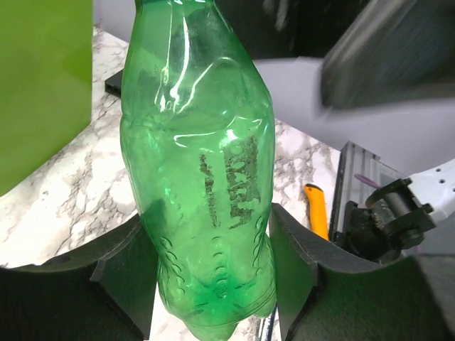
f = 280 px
Prompt: Estimate how far from the lens the green bottle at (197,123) is. Round it. Tell me briefly.
Response: Looks like 9cm.

